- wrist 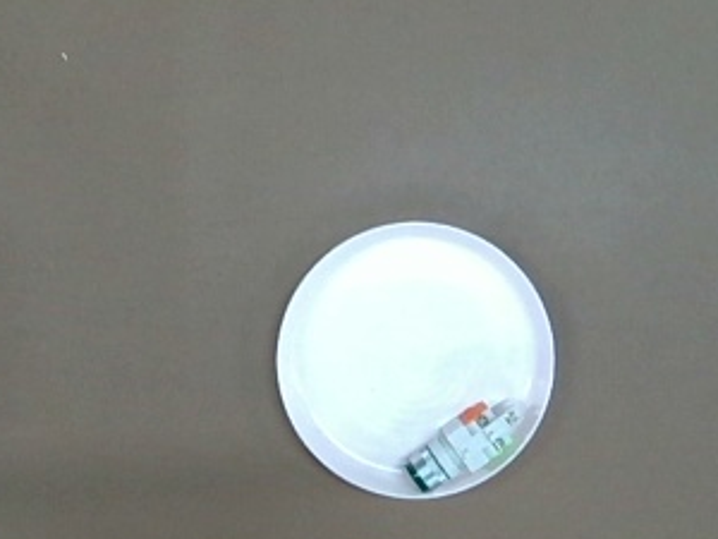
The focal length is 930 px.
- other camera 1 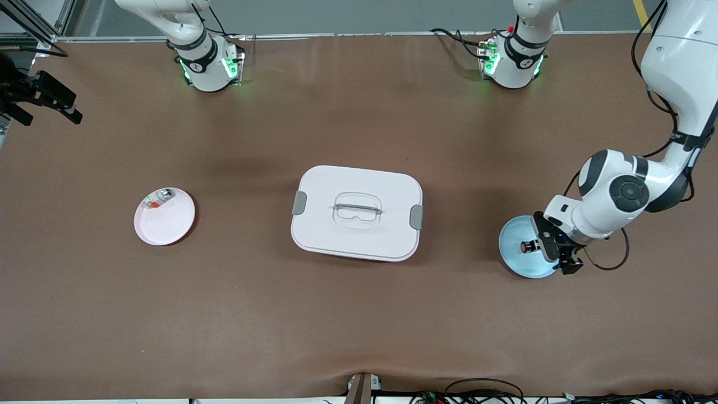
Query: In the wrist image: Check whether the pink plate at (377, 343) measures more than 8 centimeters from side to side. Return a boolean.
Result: True
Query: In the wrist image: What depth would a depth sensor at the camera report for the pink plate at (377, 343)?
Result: About 63.8 centimeters
